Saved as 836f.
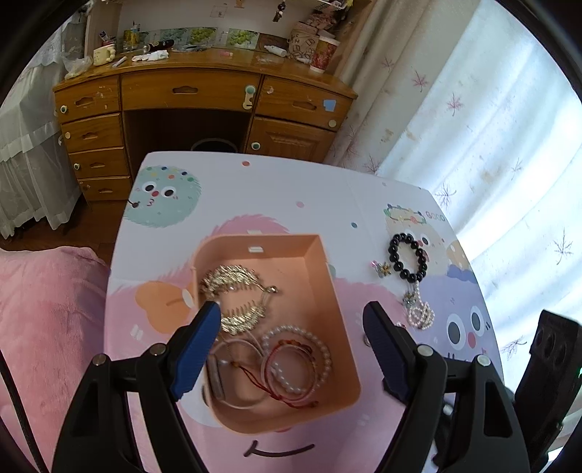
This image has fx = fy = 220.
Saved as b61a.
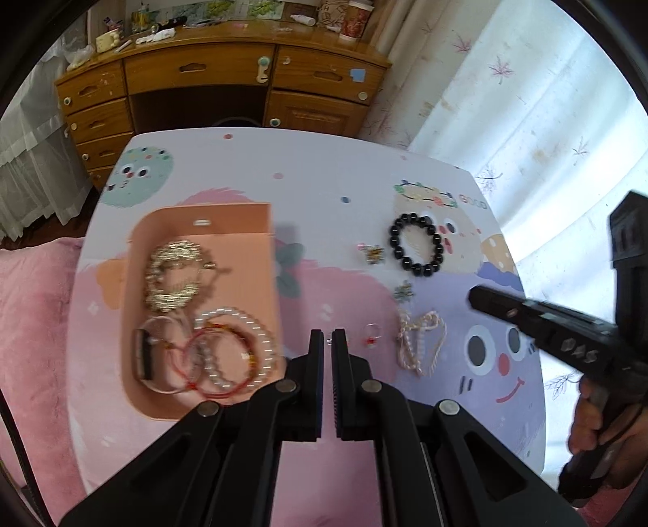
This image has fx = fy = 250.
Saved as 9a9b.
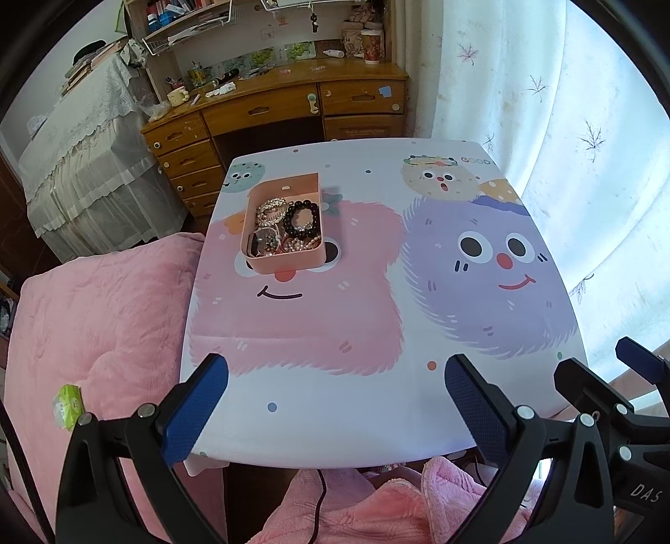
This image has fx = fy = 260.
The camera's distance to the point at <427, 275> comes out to 372 mm.
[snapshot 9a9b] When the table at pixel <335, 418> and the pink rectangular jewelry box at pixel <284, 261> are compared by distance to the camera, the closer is the table.
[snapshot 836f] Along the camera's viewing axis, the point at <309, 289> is 252 mm out.
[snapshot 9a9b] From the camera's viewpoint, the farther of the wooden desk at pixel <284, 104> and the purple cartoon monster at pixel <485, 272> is the wooden desk.
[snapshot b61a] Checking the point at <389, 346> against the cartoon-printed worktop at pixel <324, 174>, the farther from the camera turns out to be the cartoon-printed worktop at pixel <324, 174>.
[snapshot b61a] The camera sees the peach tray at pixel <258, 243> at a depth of 247 mm.
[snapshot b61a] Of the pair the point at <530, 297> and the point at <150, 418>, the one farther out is the point at <530, 297>.
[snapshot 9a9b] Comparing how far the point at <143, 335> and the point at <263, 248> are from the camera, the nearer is the point at <263, 248>.
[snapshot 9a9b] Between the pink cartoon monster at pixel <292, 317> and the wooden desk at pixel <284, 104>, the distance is 891 mm.
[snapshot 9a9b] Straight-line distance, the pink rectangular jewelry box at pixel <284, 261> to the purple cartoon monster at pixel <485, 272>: 317 mm.
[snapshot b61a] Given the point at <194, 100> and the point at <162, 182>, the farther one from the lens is the point at <194, 100>.
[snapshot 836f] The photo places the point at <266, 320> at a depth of 219 mm.
